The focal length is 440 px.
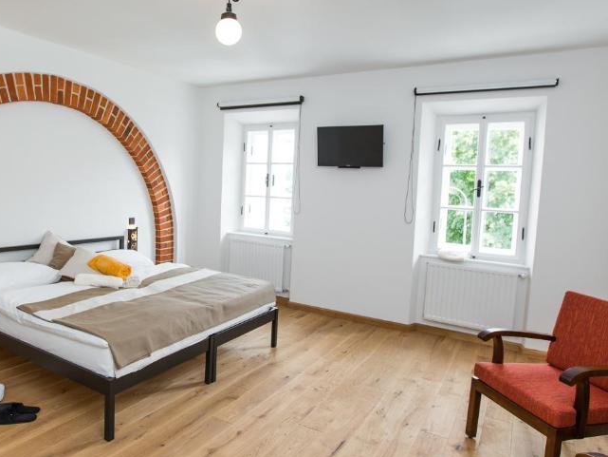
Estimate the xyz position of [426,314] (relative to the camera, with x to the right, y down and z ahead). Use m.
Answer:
(1.19, 0.85, 4.69)

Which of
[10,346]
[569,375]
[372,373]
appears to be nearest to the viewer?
[569,375]

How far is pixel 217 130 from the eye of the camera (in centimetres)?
542

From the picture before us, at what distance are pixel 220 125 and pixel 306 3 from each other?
2.78 meters

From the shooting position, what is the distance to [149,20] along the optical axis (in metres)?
3.10

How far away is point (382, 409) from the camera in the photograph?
3.05m

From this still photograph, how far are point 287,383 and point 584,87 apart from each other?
336 cm

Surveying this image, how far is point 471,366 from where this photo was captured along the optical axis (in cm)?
392

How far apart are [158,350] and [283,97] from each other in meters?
3.26

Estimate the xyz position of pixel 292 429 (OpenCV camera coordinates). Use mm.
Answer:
(-87, 1203, 2705)

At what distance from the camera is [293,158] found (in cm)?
535

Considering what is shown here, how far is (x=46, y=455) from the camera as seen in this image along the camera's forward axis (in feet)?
7.15

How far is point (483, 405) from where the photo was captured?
324cm

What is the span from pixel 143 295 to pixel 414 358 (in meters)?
2.35

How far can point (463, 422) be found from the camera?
2.99 m

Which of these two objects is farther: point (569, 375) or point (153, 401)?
point (153, 401)

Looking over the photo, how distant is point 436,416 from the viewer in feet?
9.96

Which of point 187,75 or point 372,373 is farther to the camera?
point 187,75

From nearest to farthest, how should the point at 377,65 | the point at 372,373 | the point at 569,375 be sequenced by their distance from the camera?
the point at 569,375 → the point at 372,373 → the point at 377,65

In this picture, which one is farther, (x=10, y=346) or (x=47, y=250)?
(x=47, y=250)

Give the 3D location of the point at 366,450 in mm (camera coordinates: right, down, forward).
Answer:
(327, 1234, 2575)

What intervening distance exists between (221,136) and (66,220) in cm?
213

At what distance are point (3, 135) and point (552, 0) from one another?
4159 mm
